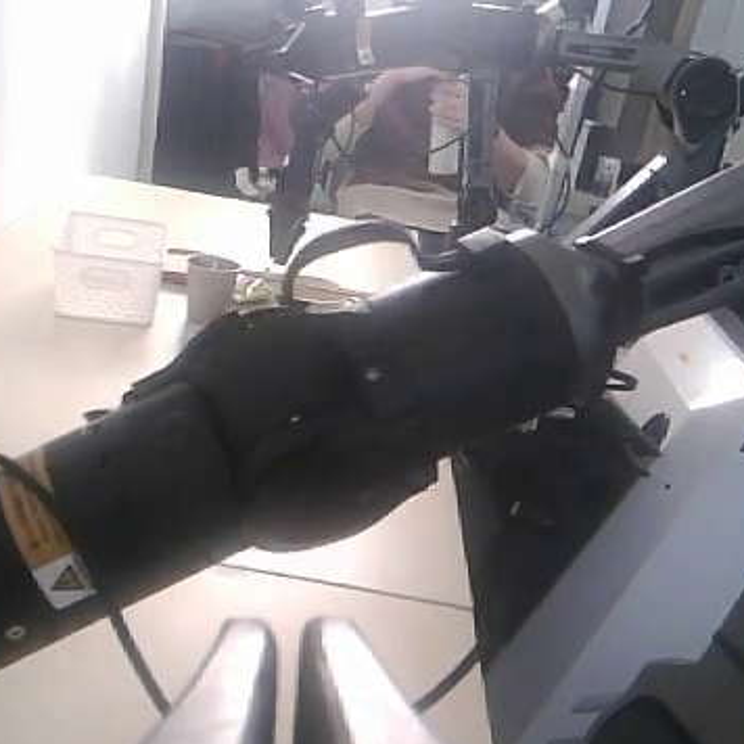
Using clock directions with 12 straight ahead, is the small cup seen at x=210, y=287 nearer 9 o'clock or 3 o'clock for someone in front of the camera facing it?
3 o'clock
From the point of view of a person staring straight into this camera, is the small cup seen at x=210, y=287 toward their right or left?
right
